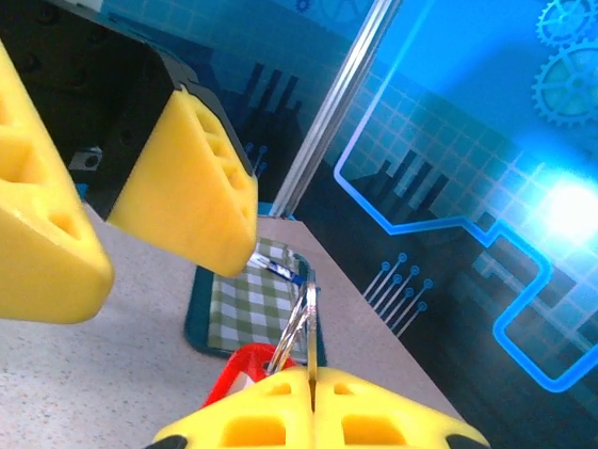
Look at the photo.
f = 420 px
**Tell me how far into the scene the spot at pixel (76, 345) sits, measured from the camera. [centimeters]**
48.6 cm

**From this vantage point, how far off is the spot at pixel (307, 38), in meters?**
0.820 m

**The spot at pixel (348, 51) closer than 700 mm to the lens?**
no

